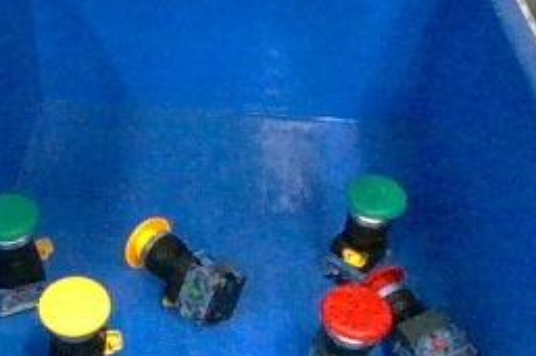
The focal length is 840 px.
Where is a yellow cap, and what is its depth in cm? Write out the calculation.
Location: (71, 304)
Edges: (38, 308), (109, 308)
Size in pixels = 109 - 38 = 71 px
True size ≈ 3.8 cm
Distance = focal length × true size / size in pixels = 840 × 3.8 / 71 = 45.0 cm
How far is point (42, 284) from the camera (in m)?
0.535
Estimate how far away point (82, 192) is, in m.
0.638
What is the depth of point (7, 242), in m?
0.493
